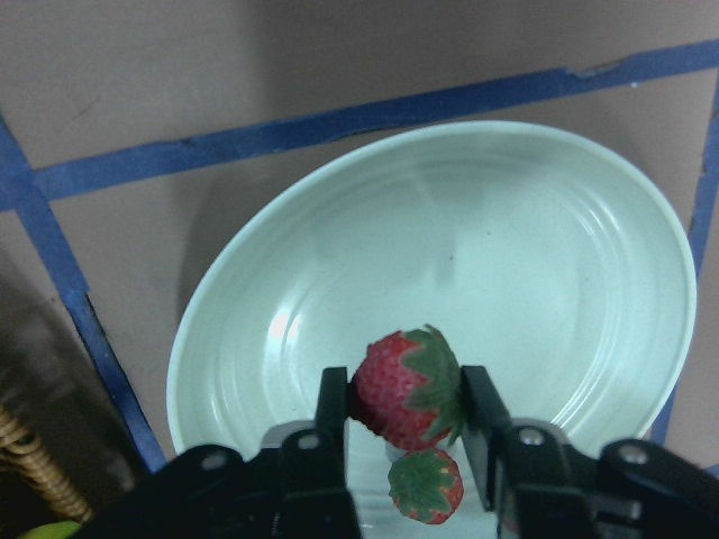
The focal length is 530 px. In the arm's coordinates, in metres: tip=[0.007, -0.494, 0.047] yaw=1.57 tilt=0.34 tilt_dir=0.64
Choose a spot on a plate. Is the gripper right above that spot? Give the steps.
Plate: at (512, 236)
Going straight down, the gripper lands at: (378, 323)
Offset right in the image ≈ 0.050 m
Offset up in the image ≈ 0.030 m
Image right, in the arm's axes = (cos(yaw), sin(yaw)) = (cos(1.57), sin(1.57)) = (0.001, 1.000)
Image up, in the arm's axes = (-sin(yaw), cos(yaw)) = (-1.000, 0.001)
Move = offset right × image right + offset up × image up = 0.050 × (0.001, 1.000) + 0.030 × (-1.000, 0.001) = (-0.030, 0.050) m
Target = tip + move = (0.007, -0.494) + (-0.030, 0.050) = (-0.023, -0.444) m
Distance to move = √((-0.030)² + 0.050²) = 0.058 m
Lined up (within 0.02 m)? 0.058 ≥ 0.02, so no
